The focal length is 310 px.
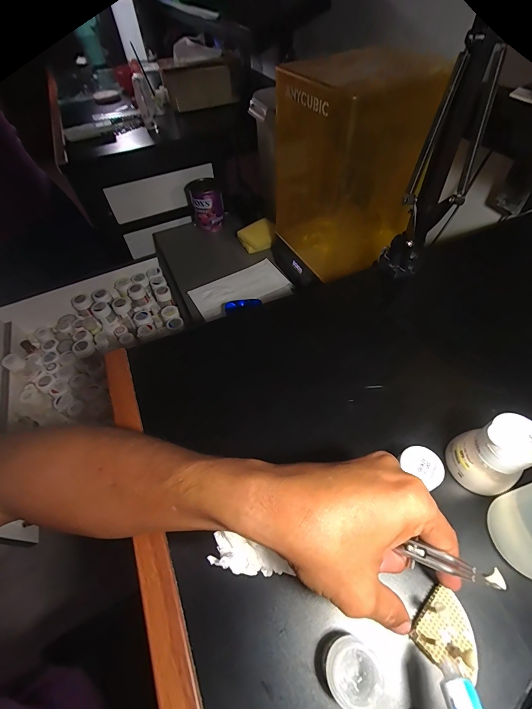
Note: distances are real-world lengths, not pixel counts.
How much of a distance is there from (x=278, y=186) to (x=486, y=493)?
62.6 cm

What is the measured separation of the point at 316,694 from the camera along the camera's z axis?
0.192 m

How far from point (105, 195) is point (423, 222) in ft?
2.530

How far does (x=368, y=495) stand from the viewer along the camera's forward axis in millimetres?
176

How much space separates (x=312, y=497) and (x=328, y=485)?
1.2 centimetres

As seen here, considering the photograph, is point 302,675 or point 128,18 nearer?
point 302,675

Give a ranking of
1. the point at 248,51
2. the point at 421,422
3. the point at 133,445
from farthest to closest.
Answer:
the point at 248,51 > the point at 421,422 > the point at 133,445

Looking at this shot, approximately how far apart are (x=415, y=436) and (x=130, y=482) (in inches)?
9.20

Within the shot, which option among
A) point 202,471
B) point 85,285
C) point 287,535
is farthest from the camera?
point 85,285

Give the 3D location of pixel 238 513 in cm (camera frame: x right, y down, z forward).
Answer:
(-1.6, 9.0, 17.5)

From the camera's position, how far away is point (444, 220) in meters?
0.571

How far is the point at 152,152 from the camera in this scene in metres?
0.816

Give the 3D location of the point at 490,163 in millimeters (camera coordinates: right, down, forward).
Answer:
(399, -339, 551)

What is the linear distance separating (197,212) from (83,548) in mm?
1059

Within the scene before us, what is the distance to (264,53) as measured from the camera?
3.518ft

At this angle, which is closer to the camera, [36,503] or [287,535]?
[287,535]

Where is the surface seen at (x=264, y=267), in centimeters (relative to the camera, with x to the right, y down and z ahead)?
(-0.2, -20.5, 73.2)

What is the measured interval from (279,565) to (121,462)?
13.4cm

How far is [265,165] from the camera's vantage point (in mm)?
751

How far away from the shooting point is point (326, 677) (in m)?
0.183

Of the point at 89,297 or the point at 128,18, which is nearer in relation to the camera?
the point at 89,297

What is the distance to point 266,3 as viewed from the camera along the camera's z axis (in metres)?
1.078

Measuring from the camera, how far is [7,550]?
0.910 meters
